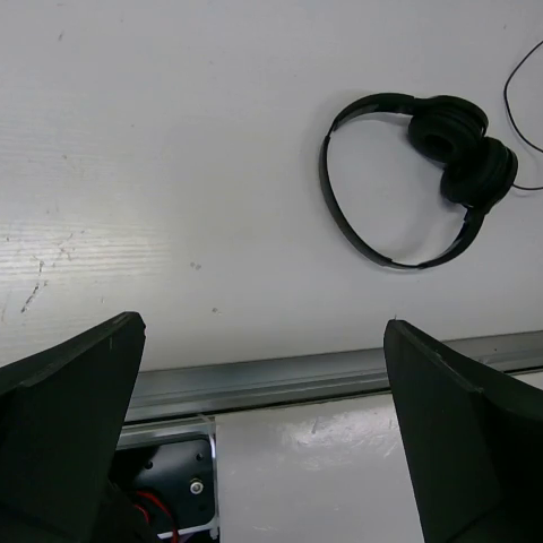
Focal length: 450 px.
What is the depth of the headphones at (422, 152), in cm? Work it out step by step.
Real span ≈ 16.3 cm
Opposite edges: (355, 248), (461, 98)
Span in pixels = √((461 − 355)² + (248 − 98)²) = 184 px
Distance = focal length × real span / span in pixels = 450 × 16.3 / 184 = 39.9 cm
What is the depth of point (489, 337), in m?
0.457
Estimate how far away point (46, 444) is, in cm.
9.1
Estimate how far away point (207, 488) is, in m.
0.361
